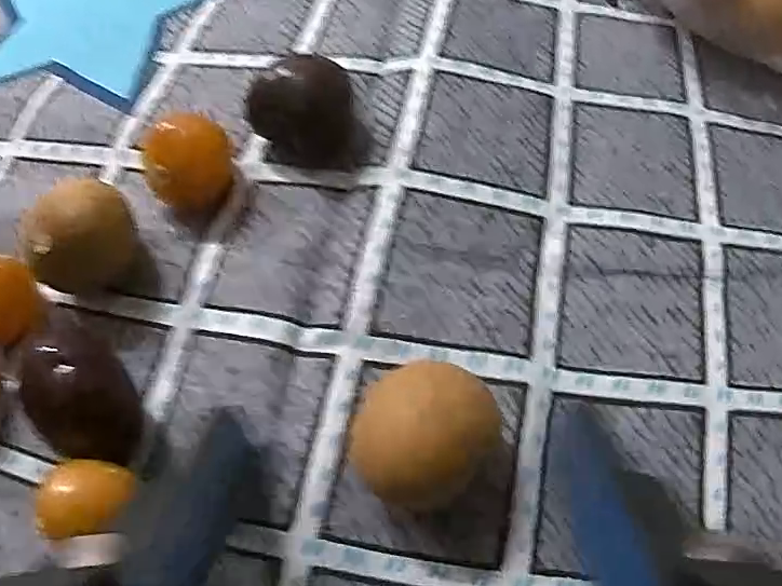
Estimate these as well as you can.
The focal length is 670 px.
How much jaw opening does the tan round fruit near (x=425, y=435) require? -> 2.7 cm
